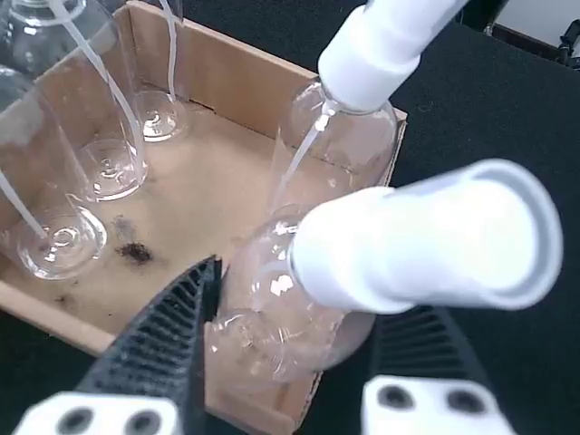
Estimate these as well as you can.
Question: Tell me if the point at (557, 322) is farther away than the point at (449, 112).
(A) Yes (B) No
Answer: B

